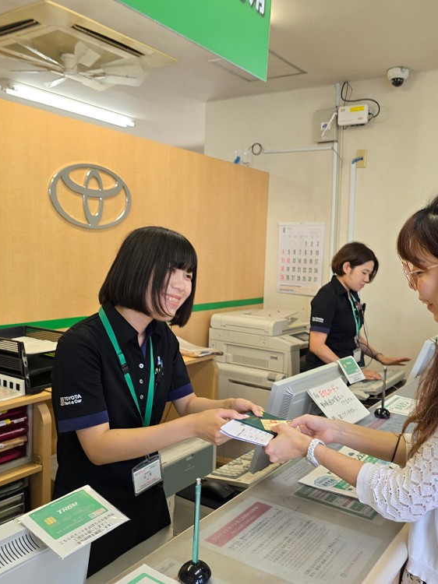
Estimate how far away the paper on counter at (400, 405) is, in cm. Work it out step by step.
Endpoints: (385, 404), (415, 404)
Real size ≈ 13.7 cm
Apparent size = 415 − 385 = 30 px
Focal length ≈ 490 px
Depth = focal length × real size ÷ apparent size = 490 × 13.7 ÷ 30 = 223.8 cm
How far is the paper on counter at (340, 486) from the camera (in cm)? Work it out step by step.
Endpoints: (298, 482), (396, 466)
Real size ≈ 29.1 cm
Apparent size = √((396 − 298)² + (482 − 466)²) = 99 px
Depth = focal length × real size ÷ apparent size = 490 × 29.1 ÷ 99 = 144.0 cm
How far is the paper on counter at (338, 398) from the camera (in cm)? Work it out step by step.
Endpoints: (323, 384), (355, 423)
Real size ≈ 19.8 cm
Apparent size = √((355 − 323)² + (423 − 384)²) = 50 px
Depth = focal length × real size ÷ apparent size = 490 × 19.8 ÷ 50 = 194.0 cm
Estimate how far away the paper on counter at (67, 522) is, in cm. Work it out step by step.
Endpoints: (18, 518), (128, 519)
Real size ≈ 18.4 cm
Apparent size = √((128 − 18)² + (519 − 518)²) = 110 px
Depth = focal length × real size ÷ apparent size = 490 × 18.4 ÷ 110 = 82.0 cm
